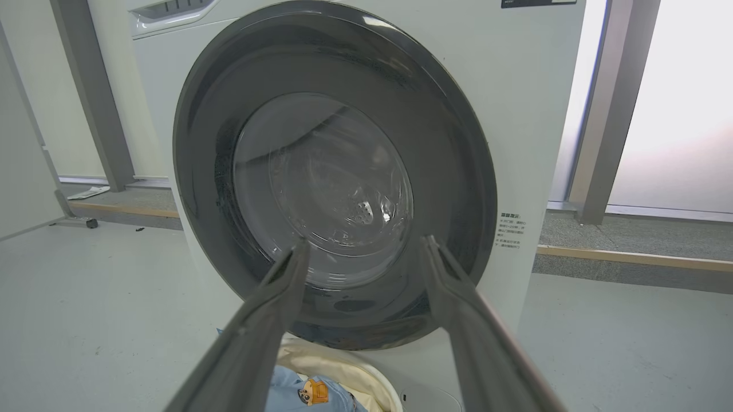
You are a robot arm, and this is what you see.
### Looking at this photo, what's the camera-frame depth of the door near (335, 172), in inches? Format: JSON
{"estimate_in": 17.3}

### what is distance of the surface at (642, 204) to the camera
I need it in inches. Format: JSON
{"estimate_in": 44.7}

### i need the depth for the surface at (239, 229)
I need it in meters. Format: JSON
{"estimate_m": 0.492}

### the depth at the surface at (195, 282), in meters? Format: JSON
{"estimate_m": 1.060}

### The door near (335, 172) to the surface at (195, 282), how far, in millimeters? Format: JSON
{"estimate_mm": 931}

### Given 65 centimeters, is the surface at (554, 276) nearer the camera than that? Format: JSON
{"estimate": false}

